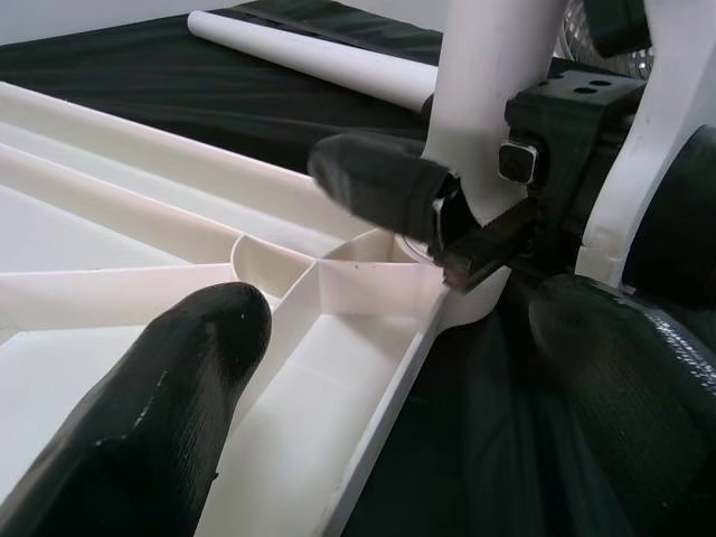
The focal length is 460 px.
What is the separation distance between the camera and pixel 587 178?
0.112 metres

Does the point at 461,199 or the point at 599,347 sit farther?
the point at 461,199

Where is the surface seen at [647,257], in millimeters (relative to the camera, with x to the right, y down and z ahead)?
(69, -2, 109)

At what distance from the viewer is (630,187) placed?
0.101 m

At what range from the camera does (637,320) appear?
7.1 cm

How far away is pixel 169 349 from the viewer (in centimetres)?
6.6

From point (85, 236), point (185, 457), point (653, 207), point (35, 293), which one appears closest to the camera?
point (185, 457)

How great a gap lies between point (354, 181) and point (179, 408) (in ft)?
0.254

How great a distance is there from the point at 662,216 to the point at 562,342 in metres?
0.043

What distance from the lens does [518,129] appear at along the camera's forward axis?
124 millimetres

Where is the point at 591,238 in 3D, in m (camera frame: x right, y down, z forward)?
(0.055, -0.007, 0.108)

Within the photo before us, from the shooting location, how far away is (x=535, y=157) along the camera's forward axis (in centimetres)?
11.8

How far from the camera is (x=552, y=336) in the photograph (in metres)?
0.093

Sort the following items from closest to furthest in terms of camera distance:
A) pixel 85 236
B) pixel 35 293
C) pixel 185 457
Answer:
1. pixel 185 457
2. pixel 35 293
3. pixel 85 236

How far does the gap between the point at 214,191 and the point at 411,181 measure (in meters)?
0.157

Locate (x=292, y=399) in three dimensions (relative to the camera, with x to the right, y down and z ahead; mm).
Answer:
(-23, 45, 154)

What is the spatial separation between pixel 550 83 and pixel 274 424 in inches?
5.22

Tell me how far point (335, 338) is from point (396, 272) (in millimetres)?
36

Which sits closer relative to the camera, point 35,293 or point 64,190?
point 35,293

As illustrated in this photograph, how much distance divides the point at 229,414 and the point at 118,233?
0.166 m

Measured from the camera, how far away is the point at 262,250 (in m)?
0.175

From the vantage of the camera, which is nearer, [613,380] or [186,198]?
[613,380]

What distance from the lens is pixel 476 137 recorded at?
0.470 ft
